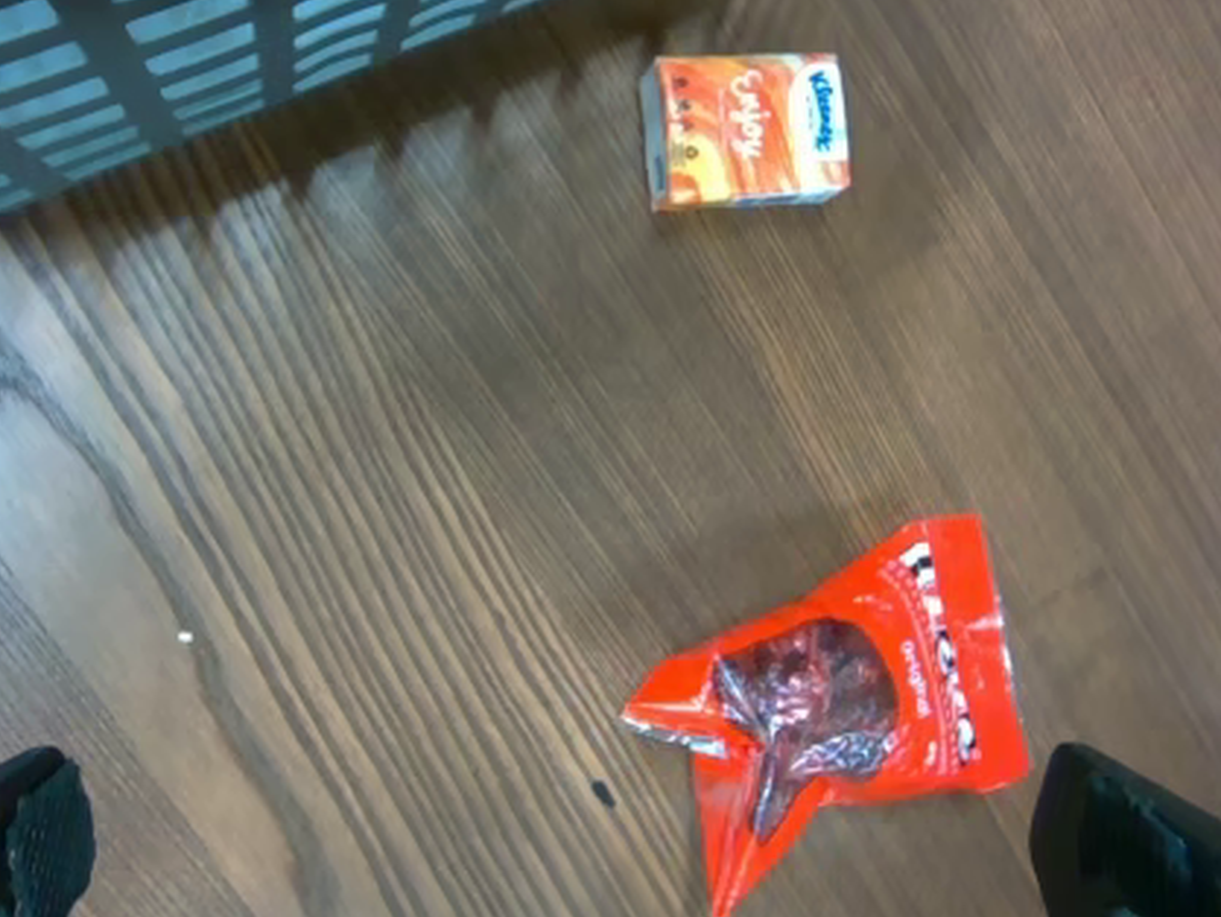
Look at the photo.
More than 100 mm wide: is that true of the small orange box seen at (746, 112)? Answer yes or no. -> No
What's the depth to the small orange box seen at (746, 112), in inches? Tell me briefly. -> The depth of the small orange box seen at (746, 112) is 13.6 in.
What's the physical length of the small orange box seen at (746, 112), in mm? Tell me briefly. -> Tip to tip, the small orange box seen at (746, 112) measures about 77 mm.
